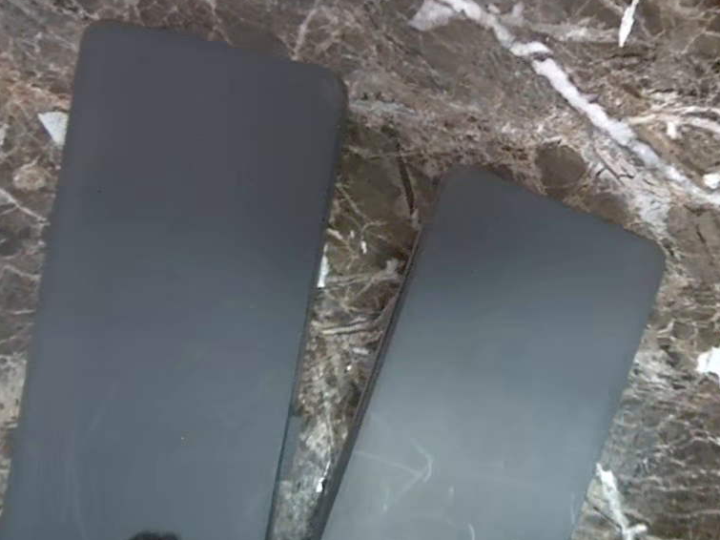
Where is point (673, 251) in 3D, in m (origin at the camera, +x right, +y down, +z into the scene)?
(0.101, -0.005, 0.193)

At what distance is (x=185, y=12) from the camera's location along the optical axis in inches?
7.74

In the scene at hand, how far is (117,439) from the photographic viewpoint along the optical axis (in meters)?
0.18

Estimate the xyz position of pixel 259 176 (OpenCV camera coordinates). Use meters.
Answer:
(-0.024, -0.024, 0.174)

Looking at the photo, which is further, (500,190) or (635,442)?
(635,442)

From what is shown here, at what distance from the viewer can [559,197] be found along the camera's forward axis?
0.19 meters

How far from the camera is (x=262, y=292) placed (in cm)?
17.8

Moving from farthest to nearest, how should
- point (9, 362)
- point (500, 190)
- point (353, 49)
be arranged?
point (9, 362), point (353, 49), point (500, 190)

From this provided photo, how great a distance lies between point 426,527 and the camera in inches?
7.18

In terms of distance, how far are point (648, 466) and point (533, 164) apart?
0.329 ft

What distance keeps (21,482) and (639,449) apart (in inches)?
6.88

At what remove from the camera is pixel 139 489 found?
0.19 m

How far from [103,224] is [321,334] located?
67 mm

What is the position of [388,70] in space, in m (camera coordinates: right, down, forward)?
(0.010, -0.057, 0.193)

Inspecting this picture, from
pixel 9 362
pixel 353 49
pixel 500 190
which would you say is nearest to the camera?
pixel 500 190

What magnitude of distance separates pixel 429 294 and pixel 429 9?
0.08m

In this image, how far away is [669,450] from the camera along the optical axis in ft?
0.66

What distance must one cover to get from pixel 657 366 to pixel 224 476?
0.13 metres

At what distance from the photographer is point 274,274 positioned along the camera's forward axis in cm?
17.7

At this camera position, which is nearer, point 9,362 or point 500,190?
point 500,190

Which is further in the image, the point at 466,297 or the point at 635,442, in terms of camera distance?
the point at 635,442

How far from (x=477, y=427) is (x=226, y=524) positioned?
7.0 centimetres

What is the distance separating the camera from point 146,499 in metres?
0.19
